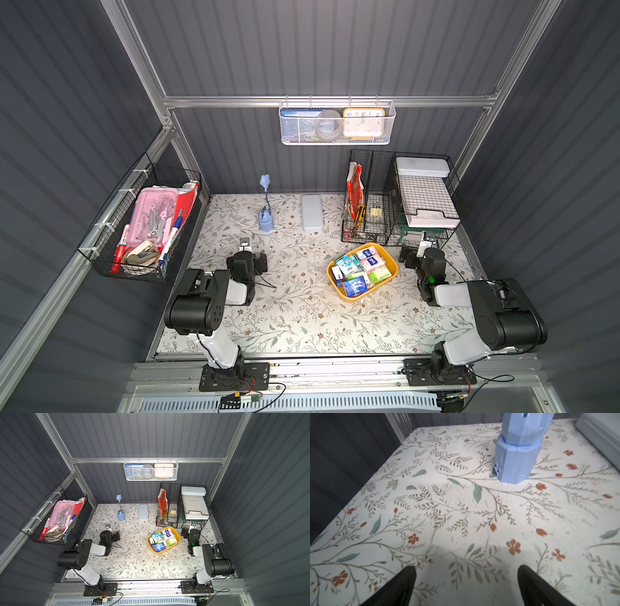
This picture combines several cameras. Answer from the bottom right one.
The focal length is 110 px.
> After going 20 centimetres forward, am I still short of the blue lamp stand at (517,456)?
no
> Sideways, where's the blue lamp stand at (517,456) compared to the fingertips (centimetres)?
7.1 centimetres to the right
